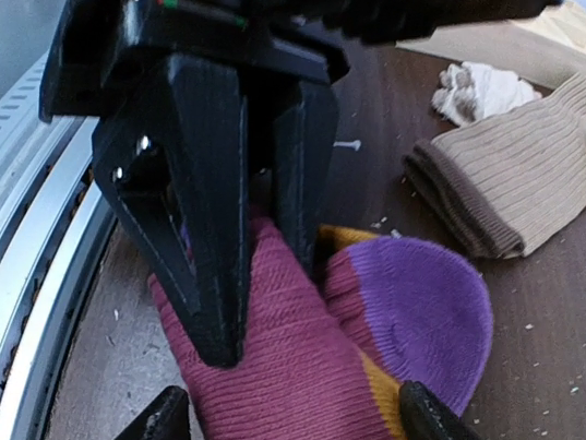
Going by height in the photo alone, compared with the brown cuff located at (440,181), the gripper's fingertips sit lower.
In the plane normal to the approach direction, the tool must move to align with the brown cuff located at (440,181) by 0.070 meters to the right and 0.032 meters up.
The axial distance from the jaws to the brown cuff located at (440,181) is 0.093 meters.
